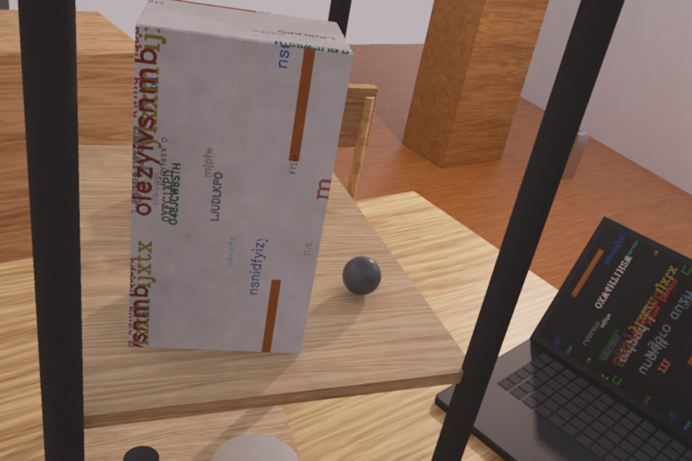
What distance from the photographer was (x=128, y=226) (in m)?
0.472

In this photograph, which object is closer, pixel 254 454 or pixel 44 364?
pixel 44 364

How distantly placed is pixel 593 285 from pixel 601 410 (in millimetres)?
173

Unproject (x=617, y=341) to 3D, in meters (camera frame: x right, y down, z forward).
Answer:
(0.362, 0.149, 0.911)

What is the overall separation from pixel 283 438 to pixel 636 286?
1.675 ft

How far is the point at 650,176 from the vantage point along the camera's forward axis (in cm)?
414.4

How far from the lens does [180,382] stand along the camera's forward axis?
35.0 centimetres

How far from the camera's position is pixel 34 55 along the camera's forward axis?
8.91 inches

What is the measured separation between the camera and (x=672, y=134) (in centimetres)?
407.3

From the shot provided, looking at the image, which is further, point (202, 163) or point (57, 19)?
point (202, 163)

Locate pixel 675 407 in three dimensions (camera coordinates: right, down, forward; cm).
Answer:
(41.3, 22.2, 85.7)

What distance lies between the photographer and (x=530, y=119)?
4741mm

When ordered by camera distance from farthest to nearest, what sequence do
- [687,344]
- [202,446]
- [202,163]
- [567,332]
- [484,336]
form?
[567,332] → [687,344] → [202,446] → [484,336] → [202,163]

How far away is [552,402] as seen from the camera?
33.88 inches

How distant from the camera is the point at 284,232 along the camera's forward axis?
0.343 metres

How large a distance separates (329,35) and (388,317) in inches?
7.29

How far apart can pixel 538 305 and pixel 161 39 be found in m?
0.903
